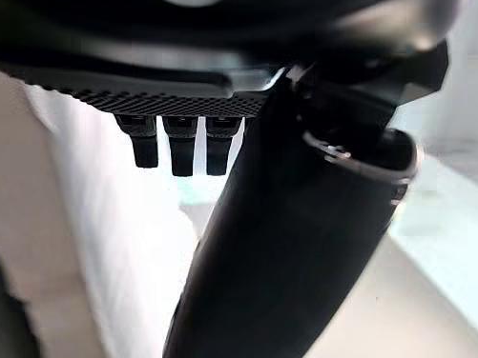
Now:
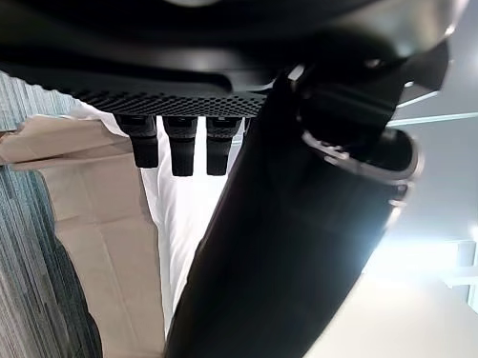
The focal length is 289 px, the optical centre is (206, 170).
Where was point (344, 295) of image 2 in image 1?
on the gripper
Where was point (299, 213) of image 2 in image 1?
on the gripper
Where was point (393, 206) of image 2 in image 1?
on the gripper
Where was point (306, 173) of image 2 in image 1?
on the gripper
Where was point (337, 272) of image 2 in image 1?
on the gripper
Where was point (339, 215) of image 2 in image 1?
on the gripper
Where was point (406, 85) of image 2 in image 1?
on the gripper
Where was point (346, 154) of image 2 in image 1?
on the gripper
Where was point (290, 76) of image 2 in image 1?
on the gripper
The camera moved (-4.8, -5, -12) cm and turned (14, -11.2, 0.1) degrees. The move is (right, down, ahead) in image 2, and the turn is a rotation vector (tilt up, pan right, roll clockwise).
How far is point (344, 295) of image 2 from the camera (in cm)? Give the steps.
In image 1: it moves with the camera, so can't triangulate
Depth ≈ 7.2 cm
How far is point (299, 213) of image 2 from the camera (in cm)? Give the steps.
In image 1: it moves with the camera, so can't triangulate
Depth ≈ 6.7 cm
